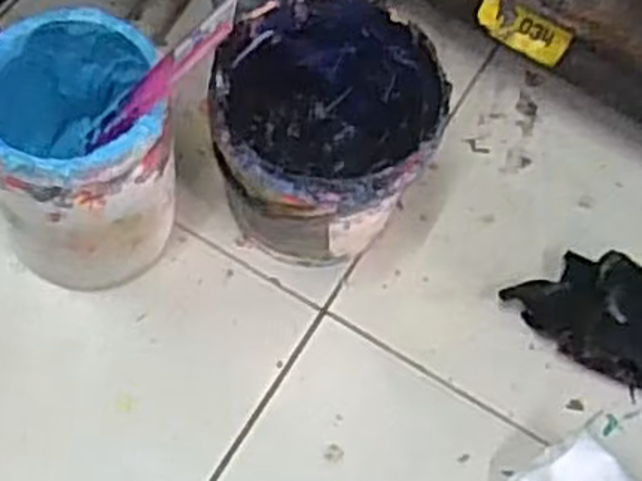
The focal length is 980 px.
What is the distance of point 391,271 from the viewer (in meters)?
0.62

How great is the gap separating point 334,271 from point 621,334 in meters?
0.17

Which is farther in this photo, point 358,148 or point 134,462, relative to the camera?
point 358,148

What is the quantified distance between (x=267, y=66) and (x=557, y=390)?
0.26 metres

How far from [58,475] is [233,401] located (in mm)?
105

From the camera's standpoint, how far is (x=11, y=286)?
0.58 m

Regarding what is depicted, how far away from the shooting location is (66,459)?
542mm

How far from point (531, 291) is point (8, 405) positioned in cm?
31.9

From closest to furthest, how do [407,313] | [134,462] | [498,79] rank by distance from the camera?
[134,462]
[407,313]
[498,79]

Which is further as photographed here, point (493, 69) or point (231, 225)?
point (493, 69)

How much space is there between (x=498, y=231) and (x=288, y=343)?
157 millimetres

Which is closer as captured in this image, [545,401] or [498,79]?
[545,401]

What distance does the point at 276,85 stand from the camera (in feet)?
2.03

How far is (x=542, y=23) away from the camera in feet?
2.06

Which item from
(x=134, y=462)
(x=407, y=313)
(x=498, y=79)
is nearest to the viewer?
(x=134, y=462)

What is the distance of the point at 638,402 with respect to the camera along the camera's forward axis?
59.7 centimetres

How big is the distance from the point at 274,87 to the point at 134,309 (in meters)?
0.16

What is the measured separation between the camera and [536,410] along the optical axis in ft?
1.92

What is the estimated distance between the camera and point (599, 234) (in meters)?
0.64

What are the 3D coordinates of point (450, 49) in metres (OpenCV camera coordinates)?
(0.093, -0.136, 0.706)

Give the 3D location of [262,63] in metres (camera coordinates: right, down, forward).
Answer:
(-0.036, -0.110, 0.611)

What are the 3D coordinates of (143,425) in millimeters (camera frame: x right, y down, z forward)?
(-100, 105, 556)

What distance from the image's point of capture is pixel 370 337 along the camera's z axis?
0.60 metres
